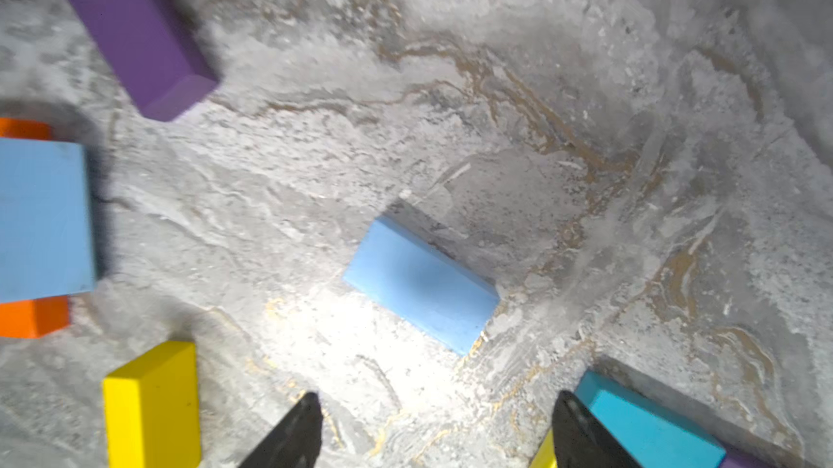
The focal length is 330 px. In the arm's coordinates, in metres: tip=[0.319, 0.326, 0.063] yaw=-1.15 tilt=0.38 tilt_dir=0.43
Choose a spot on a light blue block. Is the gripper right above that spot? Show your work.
Light blue block: at (423, 285)
Spot straight below the gripper: (444, 351)
Gap right in the picture ≈ -0.009 m
Gap up in the picture ≈ 0.026 m
Picture right, in the arm's axes = (cos(yaw), sin(yaw)) = (cos(-1.15), sin(-1.15)) = (0.408, -0.913)
Picture up, in the arm's axes = (-sin(yaw), cos(yaw)) = (0.913, 0.408)
Move = gap right * picture right + gap up * picture up = -0.009 * (0.408, -0.913) + 0.026 * (0.913, 0.408) = (0.020, 0.019) m
Target = tip + move = (0.319, 0.326) + (0.020, 0.019) = (0.339, 0.345) m
Distance to move = sqrt(0.020^2 + 0.019^2) = 0.028 m
Lined up (within 0.02 m)? 0.028 >= 0.02, so no
